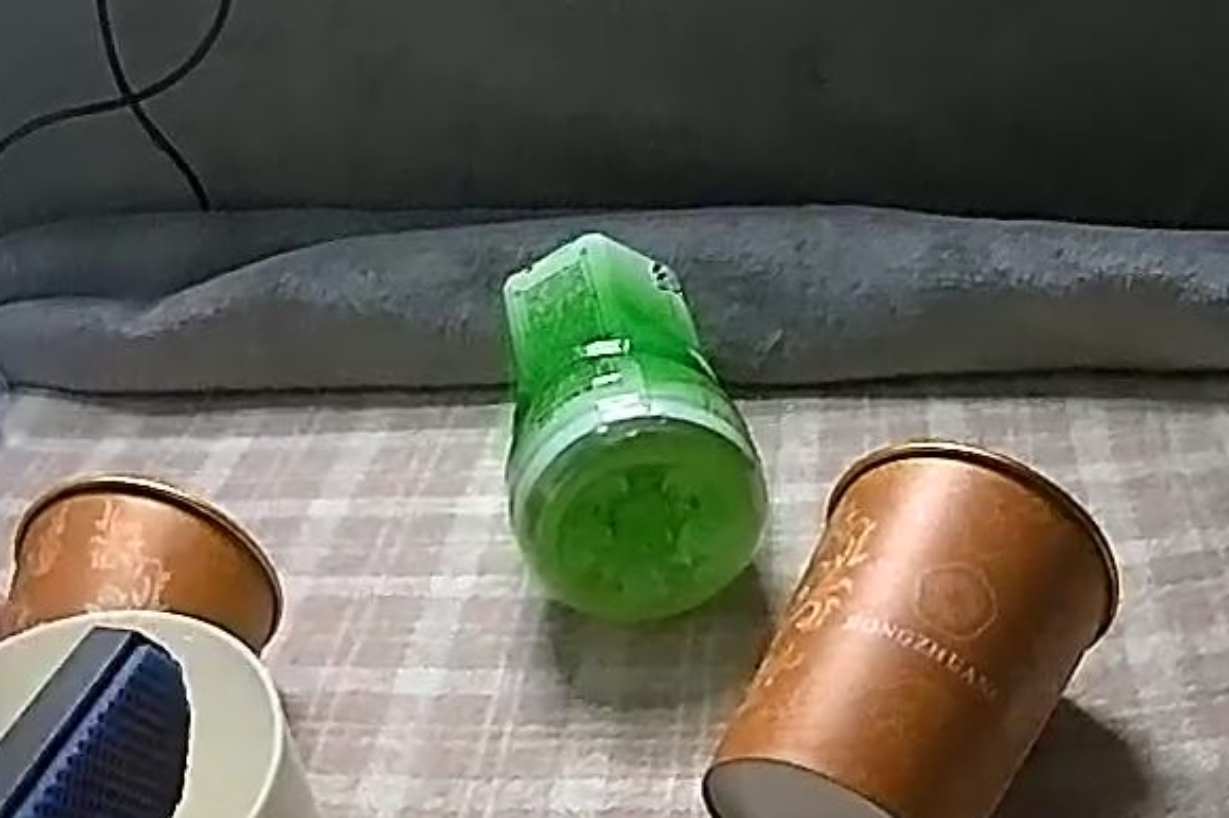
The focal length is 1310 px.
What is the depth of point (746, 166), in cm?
46.4
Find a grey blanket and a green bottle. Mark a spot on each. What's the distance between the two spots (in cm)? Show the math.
Grey blanket: at (812, 295), depth ~ 42.9 cm
Green bottle: at (636, 467), depth ~ 32.3 cm
Difference across the image ~ 6.6 cm
Depth difference = 42.9 - 32.3 = 10.6 cm
Total distance = sqrt(difference across the image**2 + depth difference**2) = sqrt(6.6**2 + 10.6**2) = 12.5 cm
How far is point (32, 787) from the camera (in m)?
0.084
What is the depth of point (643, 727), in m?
0.309
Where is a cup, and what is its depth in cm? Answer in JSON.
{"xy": [954, 592], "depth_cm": 25.7}
